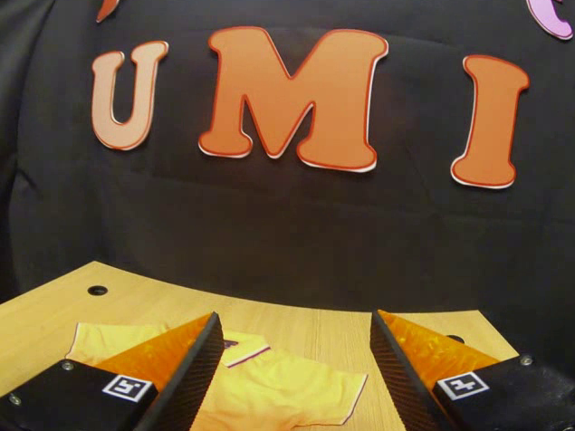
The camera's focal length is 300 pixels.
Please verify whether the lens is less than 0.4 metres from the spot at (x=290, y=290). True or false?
false
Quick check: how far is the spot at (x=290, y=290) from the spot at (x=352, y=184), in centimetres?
~30.7 centimetres
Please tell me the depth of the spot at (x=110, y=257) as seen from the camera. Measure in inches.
About 28.7 inches from the camera.
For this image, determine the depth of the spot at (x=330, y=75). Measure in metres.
Estimated at 0.476 metres.
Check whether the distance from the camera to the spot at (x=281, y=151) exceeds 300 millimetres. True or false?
true
